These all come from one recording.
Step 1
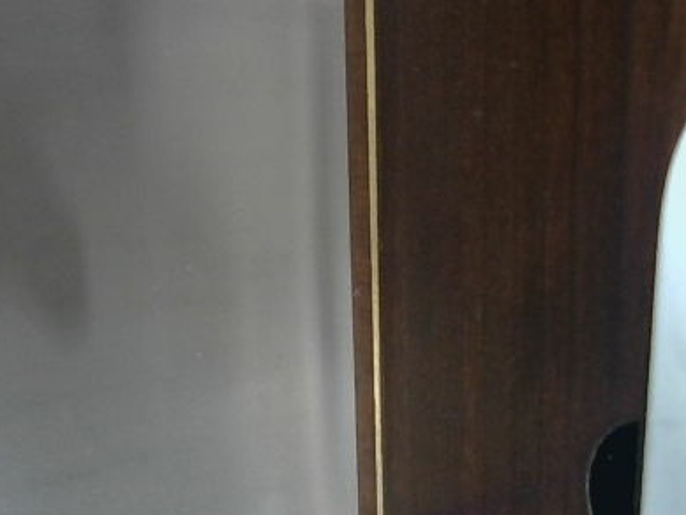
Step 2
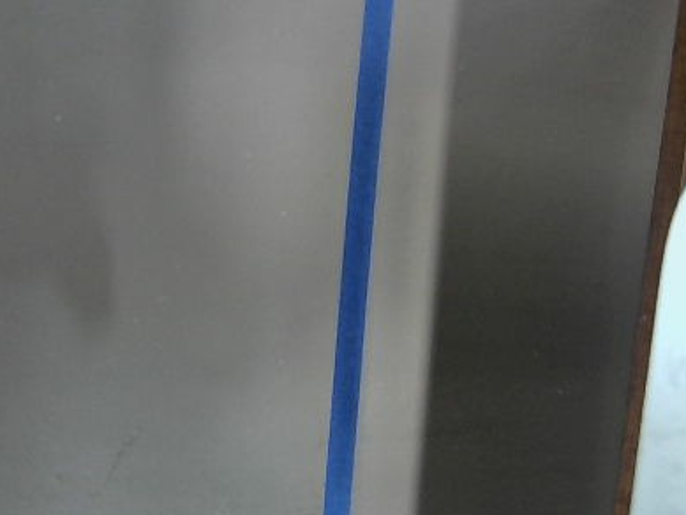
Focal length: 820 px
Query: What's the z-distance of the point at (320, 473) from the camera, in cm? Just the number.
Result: 25.8
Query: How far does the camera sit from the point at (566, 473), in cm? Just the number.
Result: 30.9
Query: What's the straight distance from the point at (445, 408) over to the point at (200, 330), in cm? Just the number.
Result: 9.3
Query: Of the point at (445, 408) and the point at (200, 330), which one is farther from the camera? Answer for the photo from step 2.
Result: point at (445, 408)
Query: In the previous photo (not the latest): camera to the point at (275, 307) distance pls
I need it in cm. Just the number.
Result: 24.2
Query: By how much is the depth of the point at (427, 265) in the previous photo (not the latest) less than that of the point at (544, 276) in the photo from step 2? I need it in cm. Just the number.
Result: 7.1
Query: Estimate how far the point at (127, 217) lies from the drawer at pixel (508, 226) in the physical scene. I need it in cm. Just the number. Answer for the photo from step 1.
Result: 9.8
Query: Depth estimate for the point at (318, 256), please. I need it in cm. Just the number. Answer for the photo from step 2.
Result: 24.9
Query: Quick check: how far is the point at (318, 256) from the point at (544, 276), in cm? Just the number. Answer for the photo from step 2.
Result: 9.1
